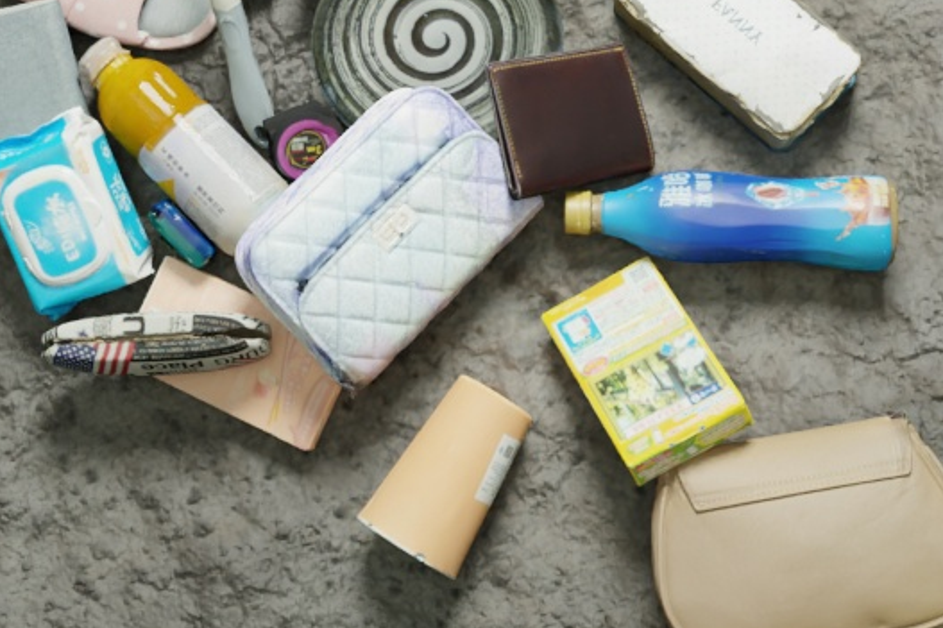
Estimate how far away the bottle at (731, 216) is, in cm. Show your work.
Endpoints: (565, 214), (897, 225)
Real span ≈ 22.8 cm
Span in the image = √((897 - 565)² + (225 - 214)²) = 332 px
Focal length ≈ 1640 px
Depth = focal length · real span / span in the image = 1640 · 22.8 / 332 = 112.6 cm
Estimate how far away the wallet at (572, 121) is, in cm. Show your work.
Endpoints: (500, 137), (643, 111)
Real span ≈ 10.2 cm
Span in the image = √((643 - 500)² + (137 - 111)²) = 145 px
Depth = focal length · real span / span in the image = 1640 · 10.2 / 145 = 115.4 cm
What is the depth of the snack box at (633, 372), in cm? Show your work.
Endpoints: (596, 282), (697, 457)
Real span ≈ 13.6 cm
Span in the image = √((697 - 596)² + (457 - 282)²) = 202 px
Depth = focal length · real span / span in the image = 1640 · 13.6 / 202 = 110.4 cm
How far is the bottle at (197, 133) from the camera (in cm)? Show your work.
Endpoints: (89, 48), (255, 219)
Real span ≈ 17.4 cm
Span in the image = √((255 - 89)² + (219 - 48)²) = 238 px
Depth = focal length · real span / span in the image = 1640 · 17.4 / 238 = 119.9 cm
